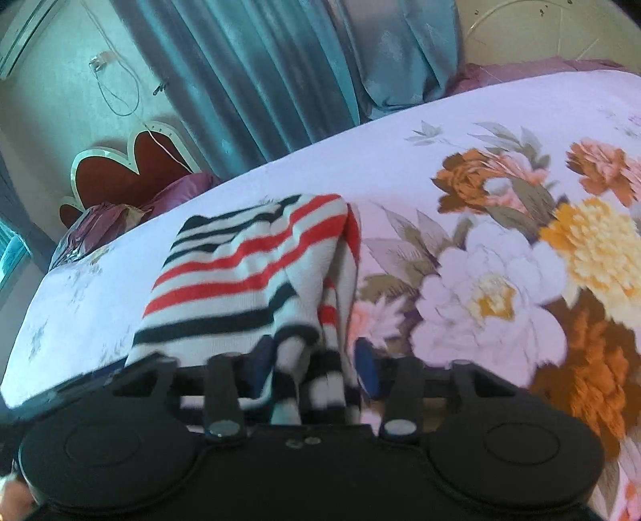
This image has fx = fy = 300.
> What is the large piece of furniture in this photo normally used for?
It is a bed, used for sleeping or resting.
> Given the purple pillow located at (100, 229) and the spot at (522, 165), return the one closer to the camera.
The spot at (522, 165).
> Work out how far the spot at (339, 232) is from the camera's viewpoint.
255 mm.
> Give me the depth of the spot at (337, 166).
385 mm.
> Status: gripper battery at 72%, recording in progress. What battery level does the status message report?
72%
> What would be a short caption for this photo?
Robot gripper over a bedroom bed
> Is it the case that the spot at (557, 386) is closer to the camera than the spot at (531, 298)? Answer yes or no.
Yes.
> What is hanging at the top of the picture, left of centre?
It is a blue curtain.
